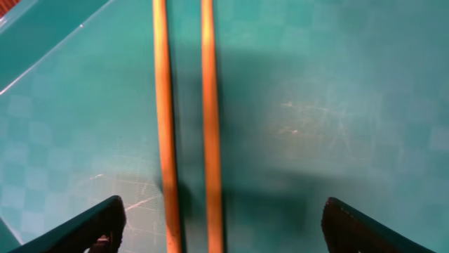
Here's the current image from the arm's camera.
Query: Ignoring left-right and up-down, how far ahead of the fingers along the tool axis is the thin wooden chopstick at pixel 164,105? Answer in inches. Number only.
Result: 1.4
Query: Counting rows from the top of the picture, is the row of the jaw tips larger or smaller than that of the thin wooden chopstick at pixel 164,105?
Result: larger
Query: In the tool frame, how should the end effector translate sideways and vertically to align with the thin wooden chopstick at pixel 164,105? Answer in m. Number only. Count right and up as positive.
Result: -0.029, 0.033
